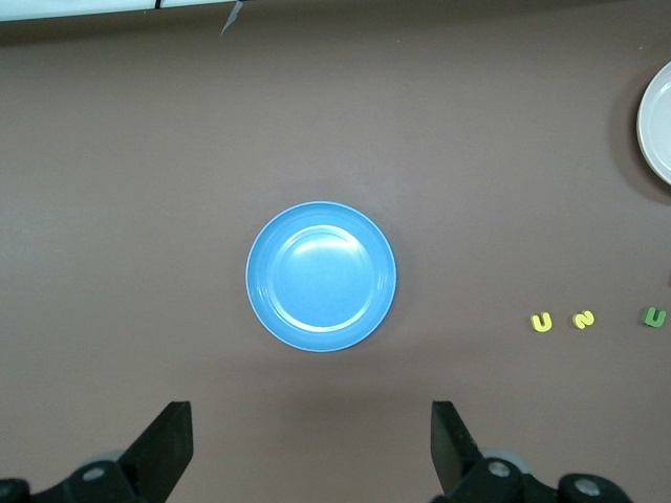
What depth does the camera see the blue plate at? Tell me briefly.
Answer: Somewhere near 0.550 m.
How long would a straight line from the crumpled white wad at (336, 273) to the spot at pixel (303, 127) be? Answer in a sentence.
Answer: I can't answer that: there isn't a crumpled white wad in the photo.
